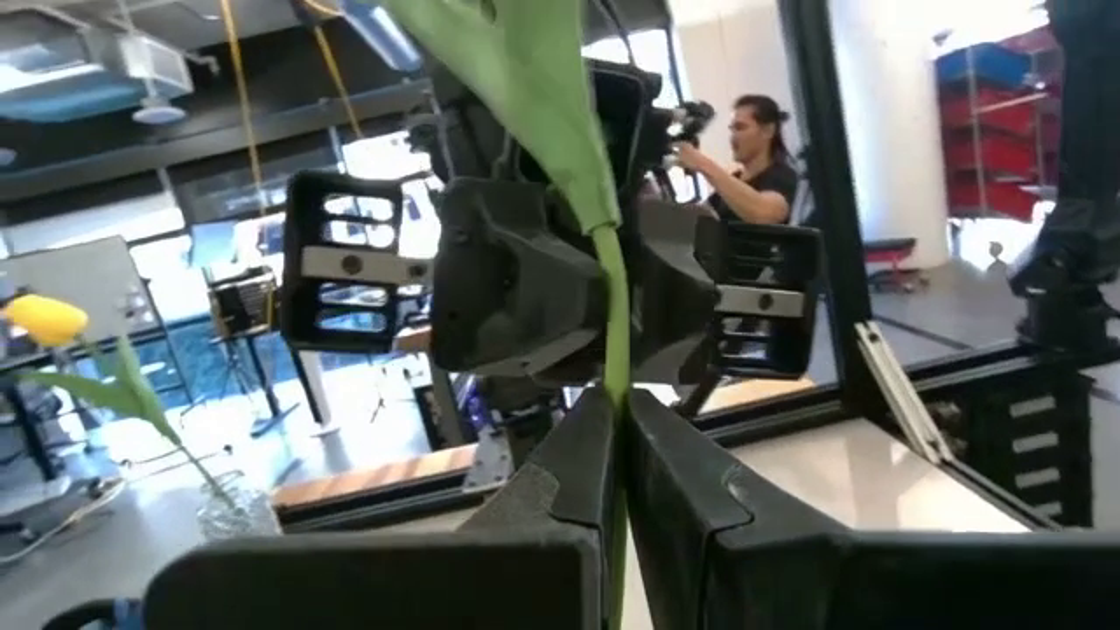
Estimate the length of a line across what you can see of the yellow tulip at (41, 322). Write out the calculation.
True size ≈ 3.2 cm
Endpoints: (33, 340), (53, 300)
Apparent size = √((53 − 33)² + (340 − 300)²) = 45 px
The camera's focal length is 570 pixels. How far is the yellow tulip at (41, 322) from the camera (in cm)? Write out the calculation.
Distance from the camera = focal length × true size / apparent size = 570 × 3.2 / 45 = 40.5 cm
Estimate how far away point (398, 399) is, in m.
3.791
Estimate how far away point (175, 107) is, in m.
3.825
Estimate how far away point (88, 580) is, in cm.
238.1
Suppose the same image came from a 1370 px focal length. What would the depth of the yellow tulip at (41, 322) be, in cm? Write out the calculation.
Distance from the camera = focal length × true size / apparent size = 1370 × 3.2 / 45 = 97.4 cm
